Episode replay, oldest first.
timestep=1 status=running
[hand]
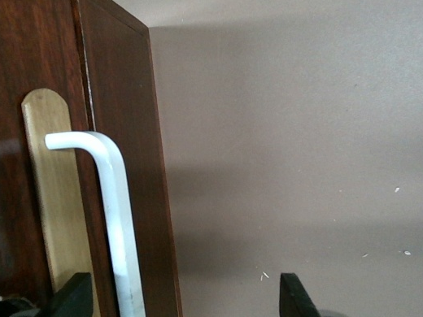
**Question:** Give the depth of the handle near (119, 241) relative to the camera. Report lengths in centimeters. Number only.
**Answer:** 14.1

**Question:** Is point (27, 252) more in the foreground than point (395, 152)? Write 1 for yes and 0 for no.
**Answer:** 1

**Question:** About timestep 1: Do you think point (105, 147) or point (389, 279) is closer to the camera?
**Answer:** point (105, 147)

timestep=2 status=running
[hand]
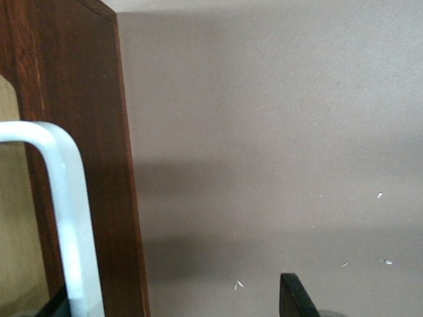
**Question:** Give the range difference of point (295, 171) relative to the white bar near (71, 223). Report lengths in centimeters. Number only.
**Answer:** 13.5

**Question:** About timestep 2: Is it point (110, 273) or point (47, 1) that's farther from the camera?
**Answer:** point (110, 273)

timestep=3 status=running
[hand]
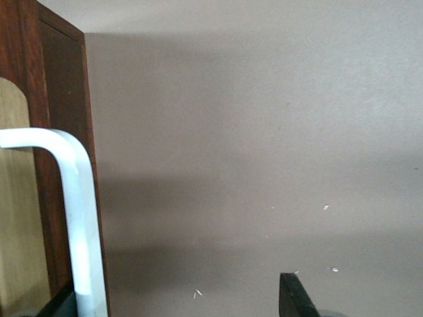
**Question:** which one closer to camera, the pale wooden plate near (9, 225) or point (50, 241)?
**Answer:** pale wooden plate near (9, 225)

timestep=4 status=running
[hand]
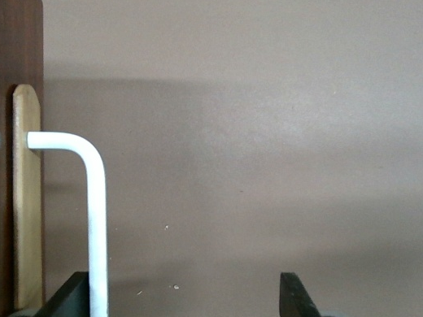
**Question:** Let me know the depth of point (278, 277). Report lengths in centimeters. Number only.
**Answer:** 29.6

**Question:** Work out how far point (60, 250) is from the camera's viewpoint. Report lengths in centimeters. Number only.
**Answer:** 26.6

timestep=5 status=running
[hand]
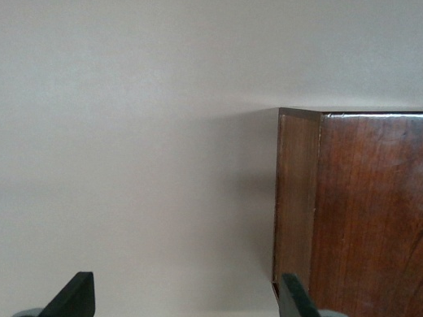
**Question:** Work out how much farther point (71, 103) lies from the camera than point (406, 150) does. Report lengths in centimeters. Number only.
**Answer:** 19.4

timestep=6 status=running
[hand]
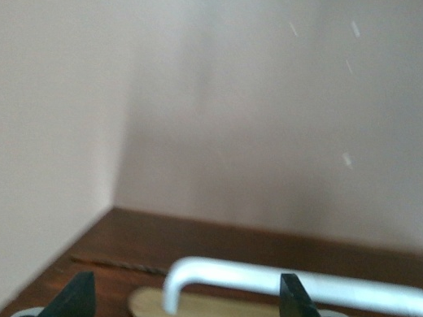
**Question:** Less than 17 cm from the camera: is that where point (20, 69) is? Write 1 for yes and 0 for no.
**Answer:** 0

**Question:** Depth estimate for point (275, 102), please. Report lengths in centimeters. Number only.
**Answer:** 31.1

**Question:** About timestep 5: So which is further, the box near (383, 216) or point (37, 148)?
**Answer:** point (37, 148)

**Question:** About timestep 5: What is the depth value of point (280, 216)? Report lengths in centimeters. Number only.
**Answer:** 54.6

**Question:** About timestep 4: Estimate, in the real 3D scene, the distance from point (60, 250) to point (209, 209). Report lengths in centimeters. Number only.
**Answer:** 13.5

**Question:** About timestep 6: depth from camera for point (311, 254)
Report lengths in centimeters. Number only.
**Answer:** 29.6

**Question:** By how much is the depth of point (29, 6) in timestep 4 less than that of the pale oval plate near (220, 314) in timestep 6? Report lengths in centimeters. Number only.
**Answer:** 3.4

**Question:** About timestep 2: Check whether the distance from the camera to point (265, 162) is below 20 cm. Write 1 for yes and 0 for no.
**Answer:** 0

